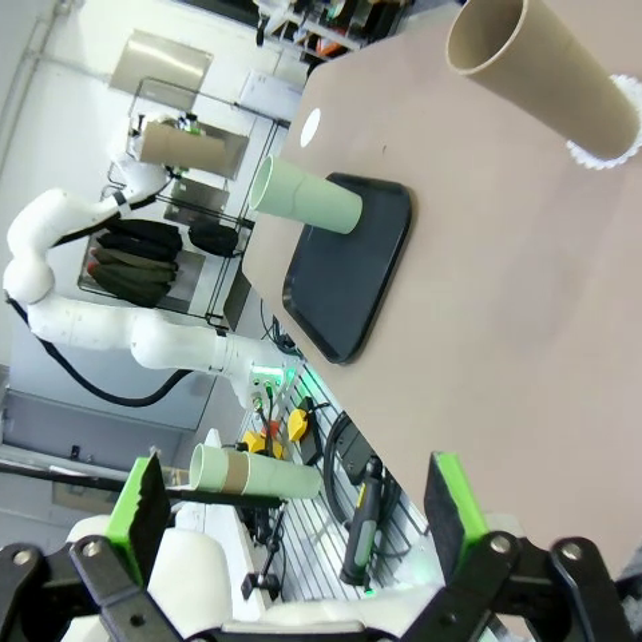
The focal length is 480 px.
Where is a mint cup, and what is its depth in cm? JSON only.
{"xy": [288, 193], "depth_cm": 66.9}
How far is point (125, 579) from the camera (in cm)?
8.7
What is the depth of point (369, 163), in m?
0.74
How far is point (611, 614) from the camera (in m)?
0.07
